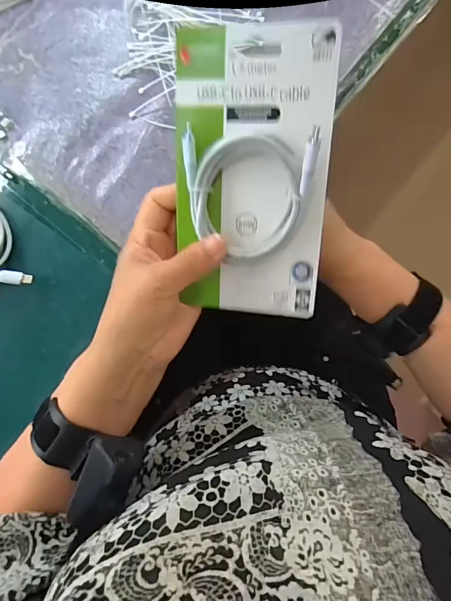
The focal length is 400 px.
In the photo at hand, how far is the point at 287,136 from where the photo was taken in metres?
0.250

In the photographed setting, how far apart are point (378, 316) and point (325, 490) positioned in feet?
0.497

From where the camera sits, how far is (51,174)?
1.284ft

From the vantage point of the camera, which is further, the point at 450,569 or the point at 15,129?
the point at 15,129

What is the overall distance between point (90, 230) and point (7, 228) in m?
0.081

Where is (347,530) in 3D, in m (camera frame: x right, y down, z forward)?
(0.059, 0.111, 0.192)

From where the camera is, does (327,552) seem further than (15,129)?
No

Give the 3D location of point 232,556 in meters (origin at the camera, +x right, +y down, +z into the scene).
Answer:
(0.003, 0.128, 0.199)

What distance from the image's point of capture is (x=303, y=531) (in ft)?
0.663

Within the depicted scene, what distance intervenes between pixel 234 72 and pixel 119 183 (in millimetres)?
179

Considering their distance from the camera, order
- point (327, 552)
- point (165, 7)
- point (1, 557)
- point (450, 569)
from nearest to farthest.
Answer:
point (450, 569), point (327, 552), point (1, 557), point (165, 7)

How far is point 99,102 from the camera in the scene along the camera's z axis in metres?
0.393

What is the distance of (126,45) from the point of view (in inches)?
15.31

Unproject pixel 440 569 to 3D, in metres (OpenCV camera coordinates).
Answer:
(0.090, 0.112, 0.166)

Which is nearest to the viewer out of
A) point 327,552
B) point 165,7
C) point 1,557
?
point 327,552

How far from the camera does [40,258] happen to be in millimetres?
394

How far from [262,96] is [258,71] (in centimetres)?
1.4

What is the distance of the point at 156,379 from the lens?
0.991 ft

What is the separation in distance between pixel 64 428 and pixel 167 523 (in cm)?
11.0

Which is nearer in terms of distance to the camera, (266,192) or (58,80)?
(266,192)

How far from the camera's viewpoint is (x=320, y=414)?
303mm

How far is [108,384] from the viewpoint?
27.4 centimetres

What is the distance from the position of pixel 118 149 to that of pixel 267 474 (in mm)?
323
